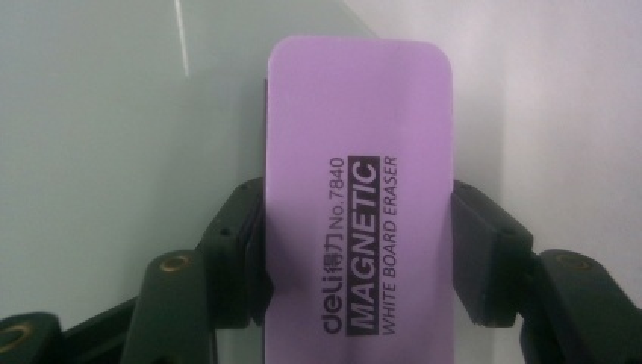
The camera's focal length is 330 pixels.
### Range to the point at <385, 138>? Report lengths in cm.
8.1

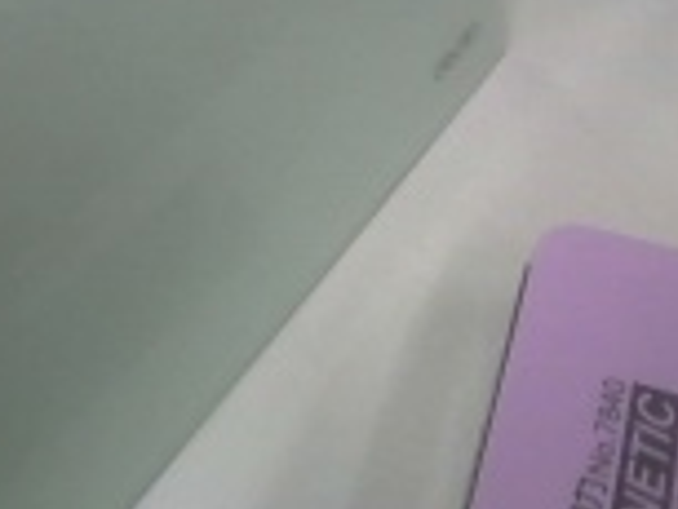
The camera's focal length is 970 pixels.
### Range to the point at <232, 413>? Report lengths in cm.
19.1

